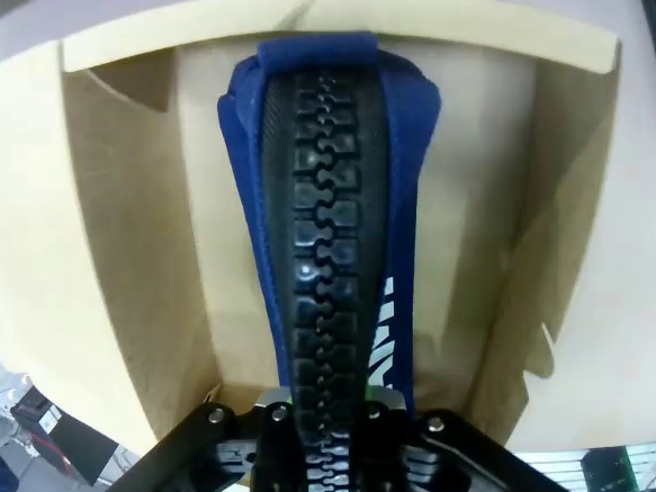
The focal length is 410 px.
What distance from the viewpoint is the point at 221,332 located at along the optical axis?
26.6cm

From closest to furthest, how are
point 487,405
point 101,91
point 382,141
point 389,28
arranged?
point 382,141 < point 389,28 < point 101,91 < point 487,405

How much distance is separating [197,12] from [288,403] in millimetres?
118

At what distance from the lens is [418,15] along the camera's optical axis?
9.3 cm

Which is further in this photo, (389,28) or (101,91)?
(101,91)

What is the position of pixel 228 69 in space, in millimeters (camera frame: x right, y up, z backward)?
(-50, 91, -190)

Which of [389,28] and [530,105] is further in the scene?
[530,105]

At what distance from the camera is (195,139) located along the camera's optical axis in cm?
20.9

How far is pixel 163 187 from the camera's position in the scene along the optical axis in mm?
198

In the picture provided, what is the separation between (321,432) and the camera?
3.74 inches

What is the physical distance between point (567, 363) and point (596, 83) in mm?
199

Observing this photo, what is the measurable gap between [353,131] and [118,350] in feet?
0.528

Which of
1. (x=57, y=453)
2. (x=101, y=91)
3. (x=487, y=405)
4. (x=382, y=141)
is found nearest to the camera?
(x=382, y=141)

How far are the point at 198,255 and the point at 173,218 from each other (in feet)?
0.118

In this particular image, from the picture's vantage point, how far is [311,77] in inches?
2.95

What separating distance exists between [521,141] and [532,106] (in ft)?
0.062

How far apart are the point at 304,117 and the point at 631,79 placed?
7.45 inches

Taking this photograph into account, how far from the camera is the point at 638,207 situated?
0.589ft

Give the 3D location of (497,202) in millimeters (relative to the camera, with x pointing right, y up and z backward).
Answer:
(89, 23, -197)

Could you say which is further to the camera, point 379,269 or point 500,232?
point 500,232

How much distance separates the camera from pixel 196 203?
8.90 inches

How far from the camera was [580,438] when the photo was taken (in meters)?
0.260

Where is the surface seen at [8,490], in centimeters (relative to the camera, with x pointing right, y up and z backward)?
(-198.1, -149.5, -158.9)
